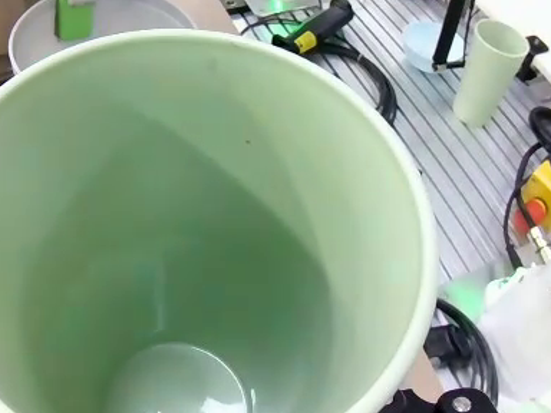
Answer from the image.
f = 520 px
3D dist the surface at (396, 60) to the surface at (448, 148): 8.2 in
which nearer the surface at (448, 148) vs the surface at (492, 281): the surface at (492, 281)
point-to-point distance the surface at (490, 141)–the surface at (508, 92): 5.7 in
the surface at (396, 60) distance to camera: 35.0 in
distance camera to the surface at (508, 92): 34.3 in
depth separation the surface at (490, 141) to the surface at (444, 5): 8.8 in
